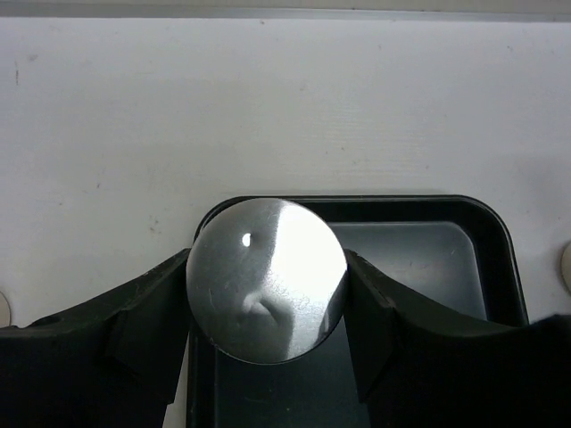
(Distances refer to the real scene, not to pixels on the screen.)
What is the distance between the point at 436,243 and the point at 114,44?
34.0 cm

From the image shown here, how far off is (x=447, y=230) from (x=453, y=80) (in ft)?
0.497

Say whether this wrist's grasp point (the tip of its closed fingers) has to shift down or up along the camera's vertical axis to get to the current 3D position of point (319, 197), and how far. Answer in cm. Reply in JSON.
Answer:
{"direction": "up", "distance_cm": 3.3}

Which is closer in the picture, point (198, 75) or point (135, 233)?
point (135, 233)

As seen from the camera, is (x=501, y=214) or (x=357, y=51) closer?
(x=501, y=214)

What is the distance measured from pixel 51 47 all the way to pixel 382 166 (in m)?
0.321

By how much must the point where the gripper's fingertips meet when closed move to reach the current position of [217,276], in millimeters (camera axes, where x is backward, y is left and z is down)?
(30, 16, 3)

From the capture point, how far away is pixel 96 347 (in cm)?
6.9

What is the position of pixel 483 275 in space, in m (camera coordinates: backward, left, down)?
(-0.277, -0.164, 0.045)

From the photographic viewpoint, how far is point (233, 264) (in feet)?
0.395

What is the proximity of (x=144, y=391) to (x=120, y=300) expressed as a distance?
0.026m

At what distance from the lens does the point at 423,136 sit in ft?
1.024

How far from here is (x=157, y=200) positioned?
283mm

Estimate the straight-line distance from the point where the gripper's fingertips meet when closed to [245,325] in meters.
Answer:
0.039

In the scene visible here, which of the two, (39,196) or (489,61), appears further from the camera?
(489,61)

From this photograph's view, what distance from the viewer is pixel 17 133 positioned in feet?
0.961

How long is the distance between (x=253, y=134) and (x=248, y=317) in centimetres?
21.6

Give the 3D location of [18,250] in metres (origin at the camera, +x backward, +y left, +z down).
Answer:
(-0.267, 0.202, 0.024)

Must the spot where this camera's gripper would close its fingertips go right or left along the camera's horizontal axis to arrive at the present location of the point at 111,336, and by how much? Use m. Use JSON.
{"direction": "left", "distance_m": 0.032}

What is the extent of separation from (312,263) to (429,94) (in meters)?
0.274

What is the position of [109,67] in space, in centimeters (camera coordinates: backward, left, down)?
(-31.5, 15.5, -13.9)

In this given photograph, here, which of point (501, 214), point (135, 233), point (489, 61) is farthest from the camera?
point (489, 61)

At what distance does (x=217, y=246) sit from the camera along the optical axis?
0.401ft

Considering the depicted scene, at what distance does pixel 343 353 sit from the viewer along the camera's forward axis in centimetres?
25.8

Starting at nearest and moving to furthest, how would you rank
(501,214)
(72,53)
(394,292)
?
(394,292), (501,214), (72,53)

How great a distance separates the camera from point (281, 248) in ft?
0.402

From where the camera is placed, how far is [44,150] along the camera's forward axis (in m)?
0.290
